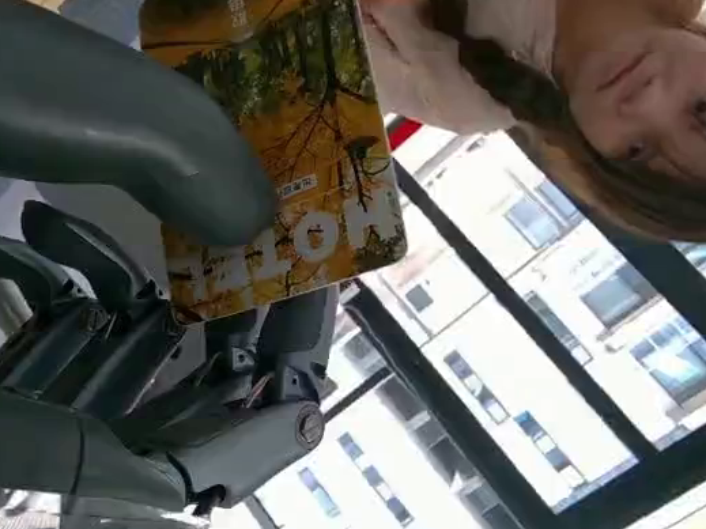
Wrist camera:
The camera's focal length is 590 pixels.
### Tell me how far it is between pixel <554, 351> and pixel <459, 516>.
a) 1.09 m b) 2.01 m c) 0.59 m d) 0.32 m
a)

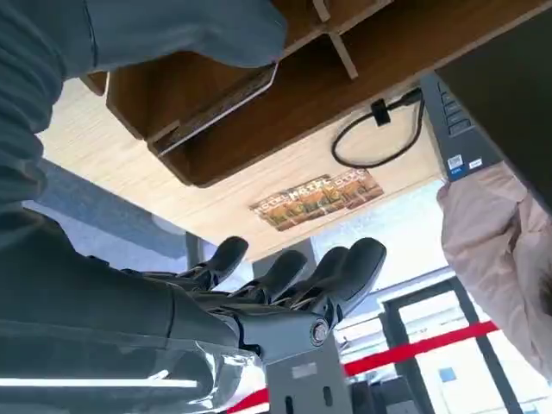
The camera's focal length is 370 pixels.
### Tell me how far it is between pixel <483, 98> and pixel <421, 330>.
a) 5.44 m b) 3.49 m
b)

